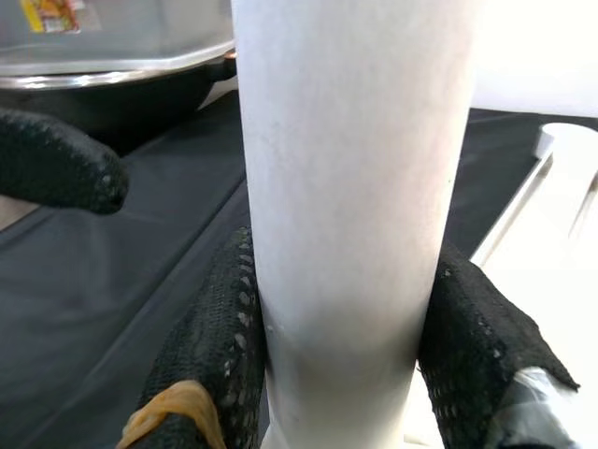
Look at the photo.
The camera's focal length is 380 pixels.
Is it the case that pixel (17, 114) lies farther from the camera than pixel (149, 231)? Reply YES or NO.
NO
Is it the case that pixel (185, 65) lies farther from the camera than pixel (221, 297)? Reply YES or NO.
YES
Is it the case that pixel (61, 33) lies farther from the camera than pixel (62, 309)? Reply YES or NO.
YES
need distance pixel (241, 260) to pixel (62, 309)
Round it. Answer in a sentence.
The distance is about 30 centimeters.
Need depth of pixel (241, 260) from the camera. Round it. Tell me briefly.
About 7 centimeters.
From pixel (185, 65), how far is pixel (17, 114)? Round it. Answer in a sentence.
I get 49 centimeters.
